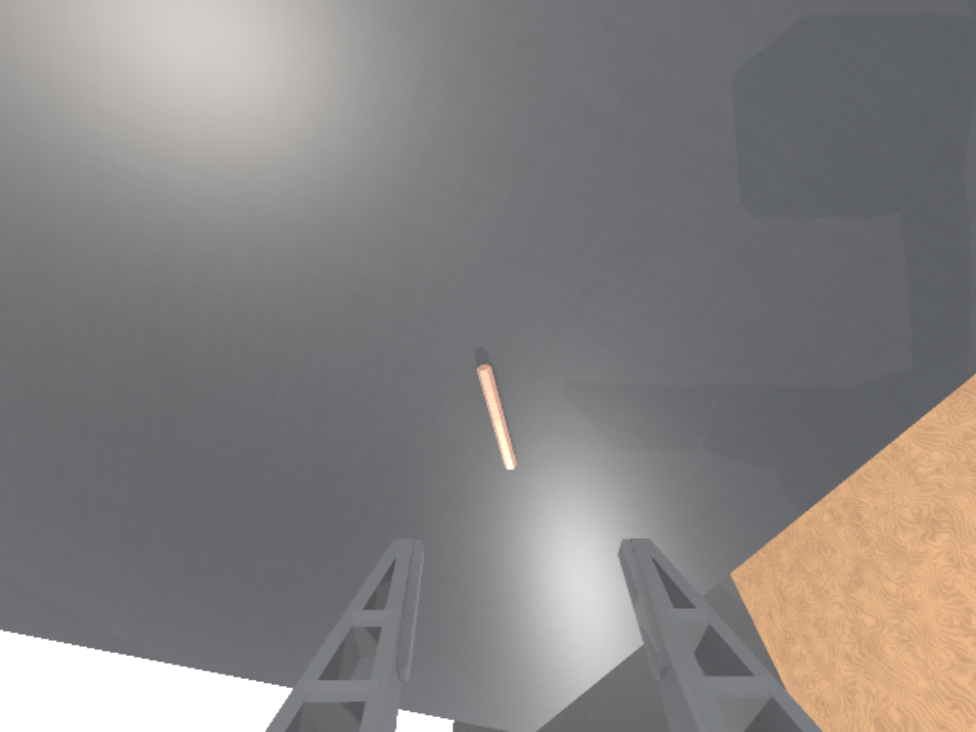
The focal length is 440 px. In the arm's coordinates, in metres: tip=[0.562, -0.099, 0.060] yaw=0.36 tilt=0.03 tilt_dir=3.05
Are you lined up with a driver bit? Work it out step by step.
Driver bit: at (496, 415)
Spot straight below the gripper: (510, 356)
Error right in the image ≈ -0.005 m
Error up in the image ≈ -0.026 m
Image right, in the arm's axes = (cos(yaw), sin(yaw)) = (cos(0.36), sin(0.36)) = (0.936, 0.352)
Image up, in the arm's axes = (-sin(yaw), cos(yaw)) = (-0.352, 0.936)
Move = error right × image right + error up × image up = -0.005 × (0.936, 0.352) + (-0.026) × (-0.352, 0.936) = (0.004, -0.026) m
Goal = tip + move = (0.562, -0.099) + (0.004, -0.026) = (0.566, -0.125) m
Length of the move = √(0.004² + (-0.026)²) = 0.026 m
Lined up (within 0.02 m)? 0.026 ≥ 0.02, so no
